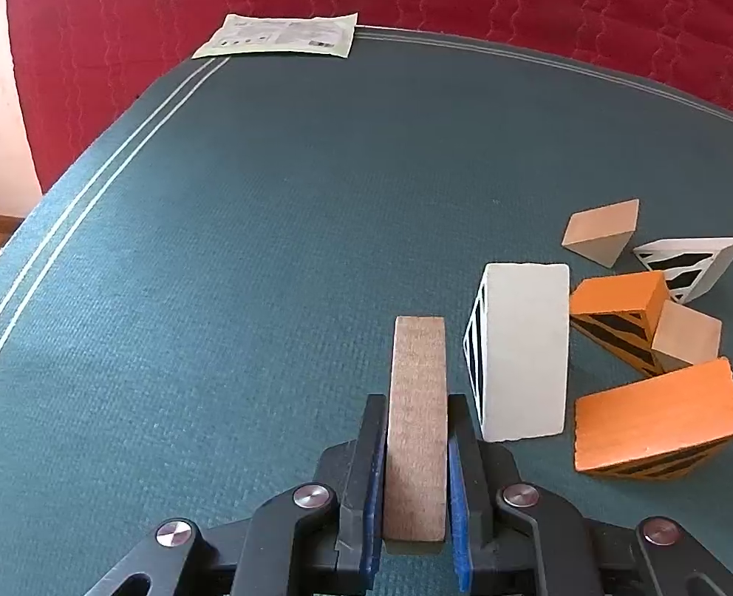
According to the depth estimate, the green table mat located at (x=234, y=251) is 20.0 centimetres from the camera.
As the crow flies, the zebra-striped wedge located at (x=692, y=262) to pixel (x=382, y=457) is 17.2 centimetres.
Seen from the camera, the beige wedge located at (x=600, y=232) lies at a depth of 19.3 centimetres.
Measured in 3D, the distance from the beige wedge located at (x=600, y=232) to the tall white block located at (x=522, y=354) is 9.4 centimetres.
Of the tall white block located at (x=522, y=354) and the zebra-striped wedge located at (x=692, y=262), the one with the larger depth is the zebra-striped wedge.
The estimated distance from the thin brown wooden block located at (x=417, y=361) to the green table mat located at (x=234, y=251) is 11.8 centimetres.
